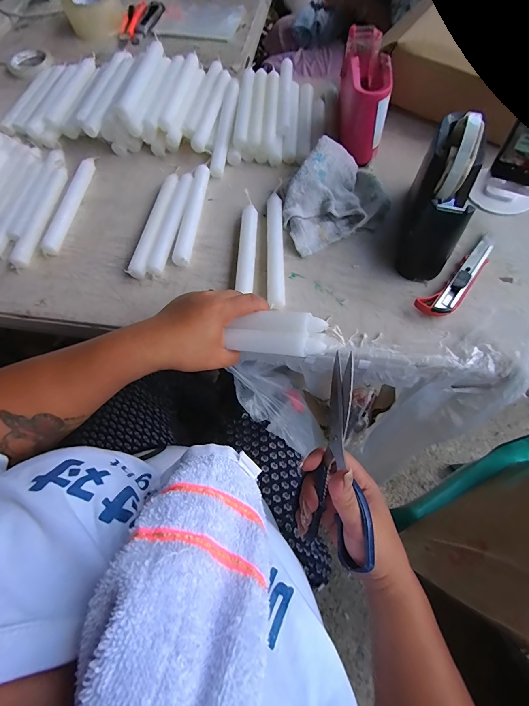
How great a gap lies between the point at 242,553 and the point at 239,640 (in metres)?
0.05

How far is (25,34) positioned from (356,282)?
1019mm

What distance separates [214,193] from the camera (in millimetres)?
511

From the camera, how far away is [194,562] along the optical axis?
166mm

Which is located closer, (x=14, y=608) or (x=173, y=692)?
(x=173, y=692)

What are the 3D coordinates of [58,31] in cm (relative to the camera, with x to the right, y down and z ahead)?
(-49.9, -77.9, 77.4)

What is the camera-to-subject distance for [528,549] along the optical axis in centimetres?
33.3

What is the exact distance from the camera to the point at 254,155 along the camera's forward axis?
526 millimetres

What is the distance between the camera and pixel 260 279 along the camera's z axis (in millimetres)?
422

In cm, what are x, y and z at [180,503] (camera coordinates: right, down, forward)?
(-5.1, 9.2, 19.5)

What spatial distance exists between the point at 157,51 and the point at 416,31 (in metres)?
0.43

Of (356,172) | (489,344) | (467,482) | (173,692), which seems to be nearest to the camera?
(173,692)

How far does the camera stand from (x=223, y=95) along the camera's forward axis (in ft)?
1.83

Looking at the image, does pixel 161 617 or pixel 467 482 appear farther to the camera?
pixel 467 482

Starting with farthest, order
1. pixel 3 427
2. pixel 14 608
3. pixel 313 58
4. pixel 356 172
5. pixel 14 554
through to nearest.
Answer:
pixel 313 58, pixel 356 172, pixel 3 427, pixel 14 554, pixel 14 608

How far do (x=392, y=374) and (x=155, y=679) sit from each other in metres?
0.35

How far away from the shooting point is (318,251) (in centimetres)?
44.1

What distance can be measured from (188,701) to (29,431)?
253 millimetres

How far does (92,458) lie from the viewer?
25.3 centimetres

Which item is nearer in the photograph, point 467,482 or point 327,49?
point 467,482

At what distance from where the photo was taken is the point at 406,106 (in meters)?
0.56

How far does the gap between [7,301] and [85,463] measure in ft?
1.07

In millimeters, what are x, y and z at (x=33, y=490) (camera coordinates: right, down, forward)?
(-150, 89, 208)
